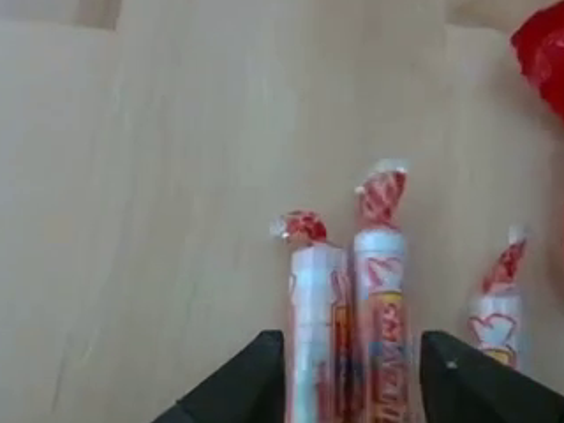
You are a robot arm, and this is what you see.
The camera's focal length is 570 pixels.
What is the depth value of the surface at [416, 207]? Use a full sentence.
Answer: From the viewpoint of this photo, the surface at [416, 207] is 13.8 cm away.
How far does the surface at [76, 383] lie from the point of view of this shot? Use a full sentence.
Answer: Seen from the camera, the surface at [76, 383] lies at a depth of 12.3 cm.
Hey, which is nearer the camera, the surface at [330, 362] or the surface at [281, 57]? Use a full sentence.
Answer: Measured from the camera, the closer of the surface at [330, 362] and the surface at [281, 57] is the surface at [330, 362].
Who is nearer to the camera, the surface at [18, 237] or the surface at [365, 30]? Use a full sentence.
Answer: Of the surface at [18, 237] and the surface at [365, 30], the camera is closer to the surface at [18, 237].
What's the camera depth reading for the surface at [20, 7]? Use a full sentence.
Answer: The depth of the surface at [20, 7] is 15.5 cm.
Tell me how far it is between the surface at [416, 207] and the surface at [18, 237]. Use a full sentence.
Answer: A string stretched from the surface at [416, 207] to the surface at [18, 237] would measure 9.4 cm.
